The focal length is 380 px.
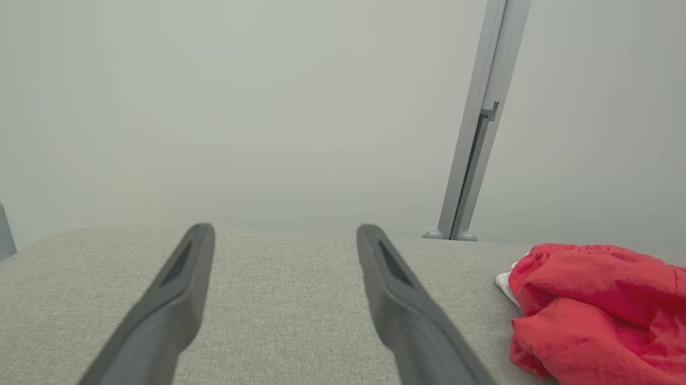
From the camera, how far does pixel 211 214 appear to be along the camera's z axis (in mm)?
756

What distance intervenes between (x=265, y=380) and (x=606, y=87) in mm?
763

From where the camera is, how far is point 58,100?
65.6 centimetres

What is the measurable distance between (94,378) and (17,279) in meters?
0.396

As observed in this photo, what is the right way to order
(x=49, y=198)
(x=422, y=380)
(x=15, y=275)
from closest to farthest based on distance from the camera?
(x=422, y=380) → (x=15, y=275) → (x=49, y=198)

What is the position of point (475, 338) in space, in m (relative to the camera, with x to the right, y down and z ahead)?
(0.105, 0.117, 0.306)

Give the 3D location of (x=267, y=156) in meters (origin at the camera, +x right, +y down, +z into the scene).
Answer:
(-0.147, -0.071, 0.720)

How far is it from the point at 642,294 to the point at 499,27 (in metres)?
0.540

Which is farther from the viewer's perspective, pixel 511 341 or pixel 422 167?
pixel 422 167

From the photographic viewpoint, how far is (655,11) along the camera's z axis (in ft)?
2.189

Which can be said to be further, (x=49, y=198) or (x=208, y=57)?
(x=49, y=198)

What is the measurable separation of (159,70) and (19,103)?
0.302 metres

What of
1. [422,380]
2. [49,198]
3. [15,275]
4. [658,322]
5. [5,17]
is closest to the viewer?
[422,380]

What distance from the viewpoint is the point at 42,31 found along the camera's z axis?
0.611 metres

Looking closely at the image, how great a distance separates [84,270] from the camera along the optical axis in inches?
13.56

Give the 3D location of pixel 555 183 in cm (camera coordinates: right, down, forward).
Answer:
(41.0, -1.6, 77.4)

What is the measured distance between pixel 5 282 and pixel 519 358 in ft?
1.527

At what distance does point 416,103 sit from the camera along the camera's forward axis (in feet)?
2.297

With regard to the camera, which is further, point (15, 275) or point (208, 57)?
point (208, 57)

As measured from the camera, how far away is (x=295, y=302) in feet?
1.066

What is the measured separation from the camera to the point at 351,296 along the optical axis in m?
0.342

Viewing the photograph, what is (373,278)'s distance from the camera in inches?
3.54

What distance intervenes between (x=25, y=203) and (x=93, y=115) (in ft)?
0.924
